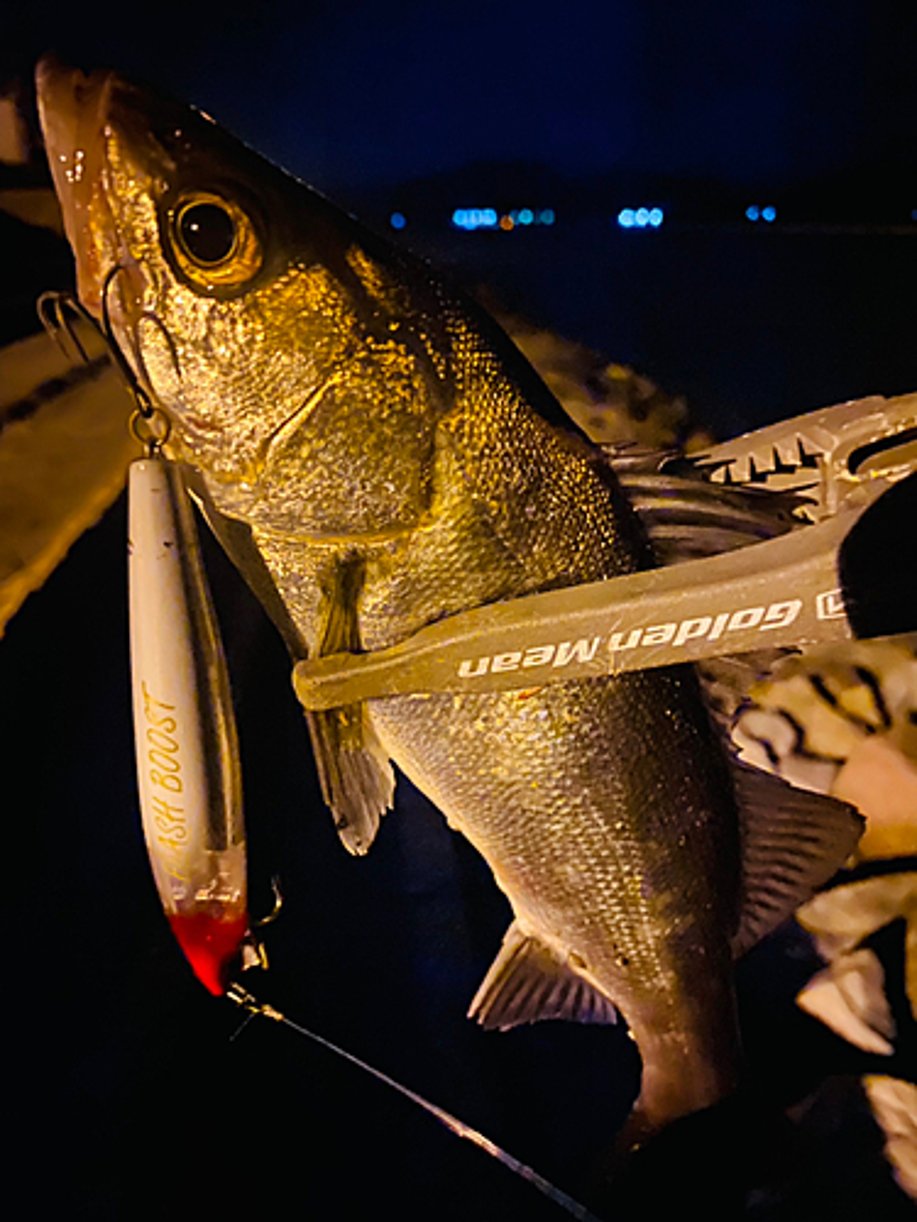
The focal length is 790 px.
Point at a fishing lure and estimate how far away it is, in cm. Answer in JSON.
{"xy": [177, 697], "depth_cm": 13.9}
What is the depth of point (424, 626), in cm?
15.4
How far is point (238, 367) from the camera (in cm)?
13.1
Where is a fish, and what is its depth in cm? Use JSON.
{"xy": [412, 538], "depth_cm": 15.1}
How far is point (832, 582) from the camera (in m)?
0.15
